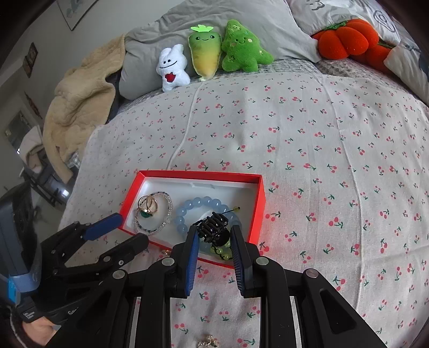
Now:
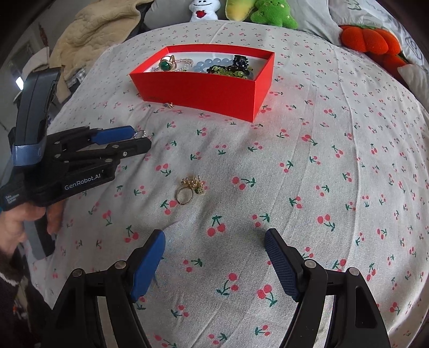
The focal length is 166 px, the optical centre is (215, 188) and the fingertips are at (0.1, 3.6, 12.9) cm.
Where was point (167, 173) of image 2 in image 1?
[185, 331]
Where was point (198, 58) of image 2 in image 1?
[177, 190]
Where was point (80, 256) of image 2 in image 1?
out of view
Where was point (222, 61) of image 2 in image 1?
[203, 201]
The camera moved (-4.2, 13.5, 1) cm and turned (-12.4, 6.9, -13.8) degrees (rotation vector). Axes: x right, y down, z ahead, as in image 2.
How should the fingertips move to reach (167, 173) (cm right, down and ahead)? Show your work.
Match in image 1: (185, 331)
Lens distortion: too large to triangulate
Estimated depth ≈ 15.1 cm
Right of the camera = (x - centre x) · depth / focal length = (167 - 215) · 15.1 / 166 = -4.4 cm
Down from the camera = (y - centre y) · depth / focal length = (173 - 188) · 15.1 / 166 = -1.4 cm
From the fingertips = (right, down, depth) - fingertips = (-4.4, -1.4, 15.1) - (0.1, 3.6, 12.9) = (-4.5, -5.0, 2.2) cm
Between the fingers? no
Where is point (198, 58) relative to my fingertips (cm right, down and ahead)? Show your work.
Match in image 1: (177, 190)
Lens distortion: too large to triangulate
Estimated depth ≈ 18.5 cm
Right of the camera ≈ -2.4 cm
Down from the camera ≈ -19.0 cm
From the fingertips = (right, down, depth) - fingertips = (-2.4, -19.0, 18.5) - (0.1, 3.6, 12.9) = (-2.5, -22.6, 5.6) cm
Between the fingers? no
